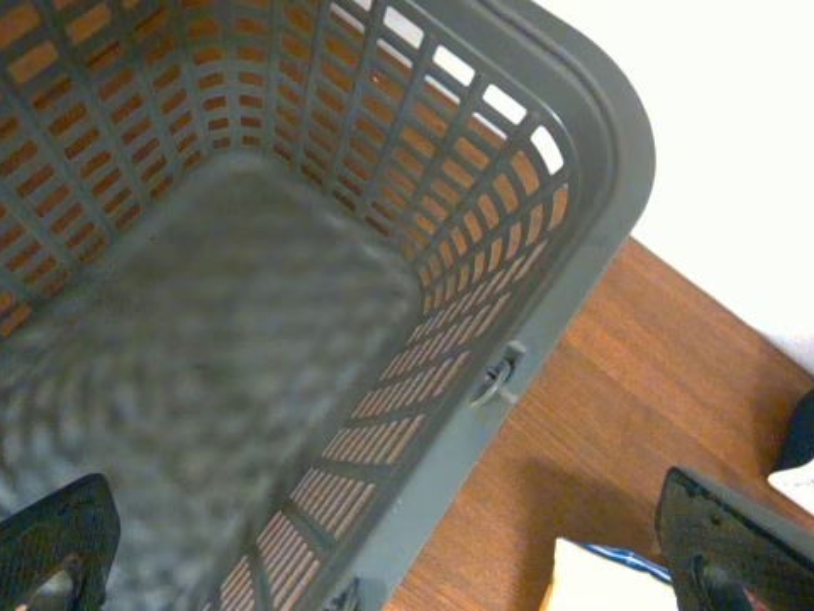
Q1. From where this photo was taken, how far away is the grey basket @ (560, 255)? Reply in plain English.
A1. The camera depth at the grey basket @ (560, 255) is 24.2 cm.

Q2. You're trying to reach the grey basket @ (560, 255). Move left or right? Reply in plain English.
A2. To reach the grey basket @ (560, 255), the hand has to go right.

